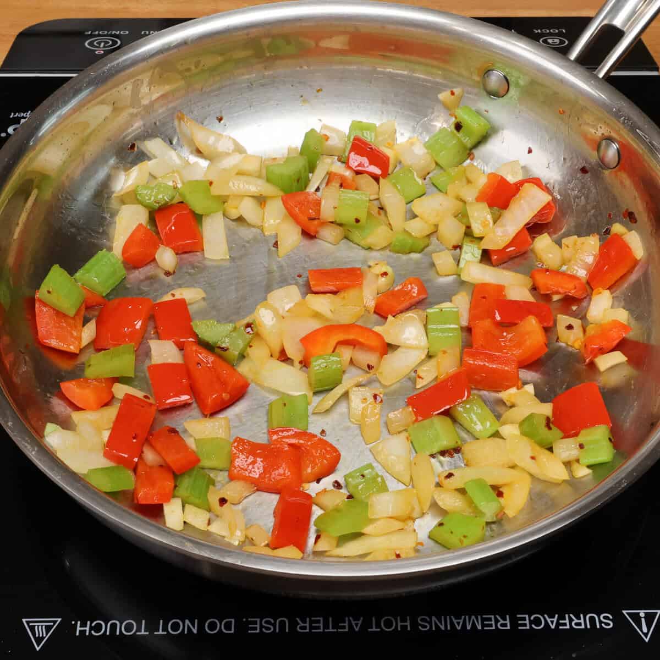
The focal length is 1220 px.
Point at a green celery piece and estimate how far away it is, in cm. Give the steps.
Position in the image: (458, 531)
Opposite edges: (428, 535), (485, 527)
Apparent size = √((485 - 428)² + (535 - 527)²) = 58 px
True size ≈ 2.0 cm
Distance from the camera = focal length × true size / apparent size = 1220 × 2.0 / 58 = 42.1 cm
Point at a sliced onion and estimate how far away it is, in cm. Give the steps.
Position in the image: (516, 215)
Opposite edges: (485, 248), (540, 188)
Apparent size = √((540 - 485)² + (248 - 188)²) = 81 px
True size ≈ 3.5 cm
Distance from the camera = focal length × true size / apparent size = 1220 × 3.5 / 81 = 52.7 cm
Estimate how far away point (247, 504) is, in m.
0.453
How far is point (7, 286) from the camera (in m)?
0.485
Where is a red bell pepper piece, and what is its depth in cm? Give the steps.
Position in the image: (341, 336)
Opposite edges: (300, 342), (382, 336)
Apparent size = √((382 - 300)² + (342 - 336)²) = 82 px
True size ≈ 3.3 cm
Distance from the camera = focal length × true size / apparent size = 1220 × 3.3 / 82 = 49.1 cm
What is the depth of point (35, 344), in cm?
48.4
